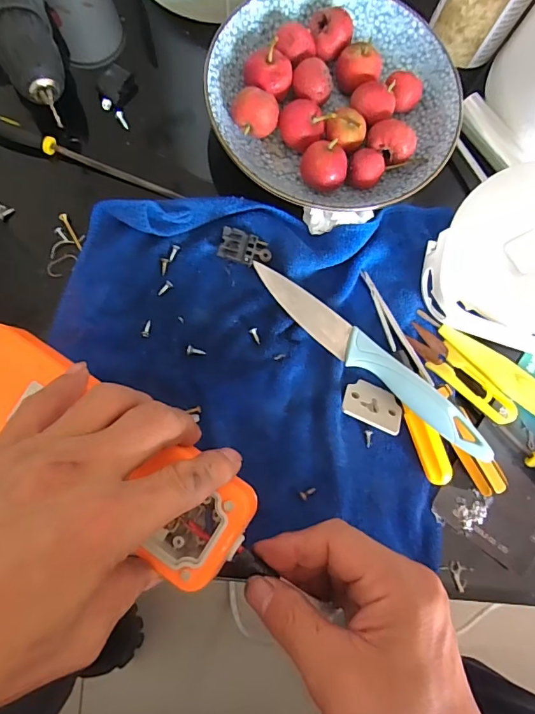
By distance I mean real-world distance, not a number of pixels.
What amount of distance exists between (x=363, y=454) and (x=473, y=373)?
98 mm

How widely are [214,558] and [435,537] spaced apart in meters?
0.16

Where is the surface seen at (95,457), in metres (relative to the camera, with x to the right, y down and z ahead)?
(-0.069, 0.040, 0.180)

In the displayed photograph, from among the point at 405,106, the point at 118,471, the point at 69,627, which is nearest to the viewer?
the point at 69,627

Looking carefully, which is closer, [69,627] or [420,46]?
[69,627]

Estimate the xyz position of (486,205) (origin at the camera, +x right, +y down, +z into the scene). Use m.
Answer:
(0.153, -0.106, 0.313)

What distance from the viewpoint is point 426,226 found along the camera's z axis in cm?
32.7

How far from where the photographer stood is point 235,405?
299mm

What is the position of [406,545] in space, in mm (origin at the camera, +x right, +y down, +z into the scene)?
(91, 123, 293)

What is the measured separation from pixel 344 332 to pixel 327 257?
5.4 centimetres

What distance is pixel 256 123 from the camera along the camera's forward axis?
0.30 m

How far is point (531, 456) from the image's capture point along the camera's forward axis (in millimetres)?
305

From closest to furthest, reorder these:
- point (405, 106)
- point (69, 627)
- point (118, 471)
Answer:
1. point (69, 627)
2. point (118, 471)
3. point (405, 106)

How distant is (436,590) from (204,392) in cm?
17.2

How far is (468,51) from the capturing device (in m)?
0.35

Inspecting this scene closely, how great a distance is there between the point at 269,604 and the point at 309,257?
0.21 metres

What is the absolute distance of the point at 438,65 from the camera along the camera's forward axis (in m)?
0.32

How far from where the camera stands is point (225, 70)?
31.4cm

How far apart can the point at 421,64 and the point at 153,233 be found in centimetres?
23.4

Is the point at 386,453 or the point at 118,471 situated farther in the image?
the point at 386,453

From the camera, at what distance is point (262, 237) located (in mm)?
317

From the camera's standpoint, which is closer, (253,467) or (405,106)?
(253,467)

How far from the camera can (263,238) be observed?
0.32m
